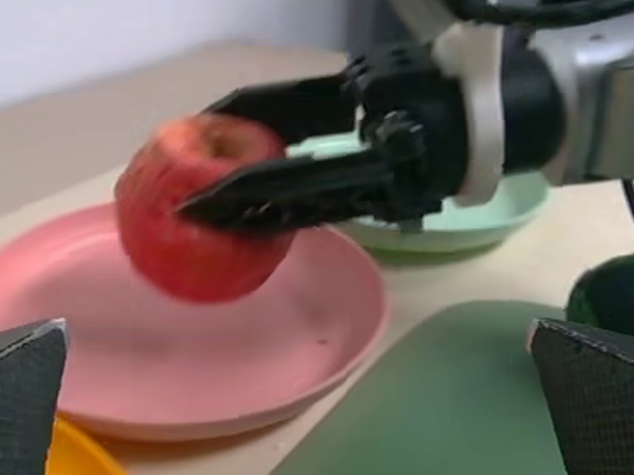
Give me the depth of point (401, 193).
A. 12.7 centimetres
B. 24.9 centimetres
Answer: B
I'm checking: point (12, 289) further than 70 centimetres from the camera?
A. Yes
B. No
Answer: B
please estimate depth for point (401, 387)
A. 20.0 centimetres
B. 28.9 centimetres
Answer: B
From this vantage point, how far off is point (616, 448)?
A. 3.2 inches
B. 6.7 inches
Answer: A
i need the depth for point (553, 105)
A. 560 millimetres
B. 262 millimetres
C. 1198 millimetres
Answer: B
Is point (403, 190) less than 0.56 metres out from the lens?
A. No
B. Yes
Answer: B
